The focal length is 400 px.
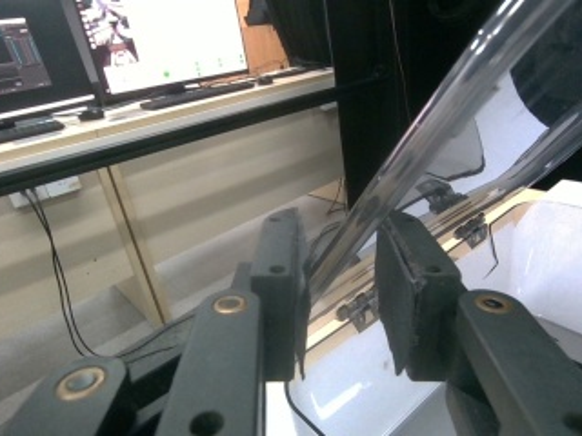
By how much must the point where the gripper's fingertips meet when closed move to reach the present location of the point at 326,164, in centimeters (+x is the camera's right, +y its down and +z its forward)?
(14.7, -24.7, 165.3)

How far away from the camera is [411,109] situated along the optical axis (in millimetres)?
1343

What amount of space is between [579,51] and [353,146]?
3.926 feet

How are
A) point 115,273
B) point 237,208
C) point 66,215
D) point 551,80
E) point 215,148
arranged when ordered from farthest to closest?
point 237,208, point 215,148, point 115,273, point 66,215, point 551,80

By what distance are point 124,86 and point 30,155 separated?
565 millimetres

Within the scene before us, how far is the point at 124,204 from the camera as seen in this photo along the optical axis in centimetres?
126.9

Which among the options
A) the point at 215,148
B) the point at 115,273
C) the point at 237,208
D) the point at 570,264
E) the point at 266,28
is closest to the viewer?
the point at 570,264

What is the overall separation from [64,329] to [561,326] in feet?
5.489

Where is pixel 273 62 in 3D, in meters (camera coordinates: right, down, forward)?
(-0.082, -0.752, 1.911)

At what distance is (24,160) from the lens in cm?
84.5

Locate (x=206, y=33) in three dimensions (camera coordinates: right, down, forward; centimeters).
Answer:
(-33.6, -73.6, 157.8)

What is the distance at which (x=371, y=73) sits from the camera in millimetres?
1298

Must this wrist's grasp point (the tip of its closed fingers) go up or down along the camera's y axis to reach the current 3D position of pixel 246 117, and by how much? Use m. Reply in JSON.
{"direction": "up", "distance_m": 0.271}

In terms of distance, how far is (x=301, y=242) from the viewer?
0.100 metres

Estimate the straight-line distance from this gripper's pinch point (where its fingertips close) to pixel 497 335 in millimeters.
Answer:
56

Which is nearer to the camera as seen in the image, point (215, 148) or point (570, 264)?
point (570, 264)

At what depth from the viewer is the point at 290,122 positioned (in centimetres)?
158.3

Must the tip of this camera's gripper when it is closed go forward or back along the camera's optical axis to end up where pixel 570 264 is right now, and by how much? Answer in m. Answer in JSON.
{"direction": "forward", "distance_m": 0.156}

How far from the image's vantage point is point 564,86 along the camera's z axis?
193 mm

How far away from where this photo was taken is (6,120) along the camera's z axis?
1.307 m

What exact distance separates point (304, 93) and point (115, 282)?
85.7cm

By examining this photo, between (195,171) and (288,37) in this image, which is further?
(288,37)

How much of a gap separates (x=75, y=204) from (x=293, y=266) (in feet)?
4.098

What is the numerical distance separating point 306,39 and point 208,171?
86.7cm

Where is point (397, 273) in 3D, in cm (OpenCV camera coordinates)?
(2.3, 1.2, 8.5)

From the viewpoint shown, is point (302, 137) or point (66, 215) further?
point (302, 137)

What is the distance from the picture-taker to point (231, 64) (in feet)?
5.487
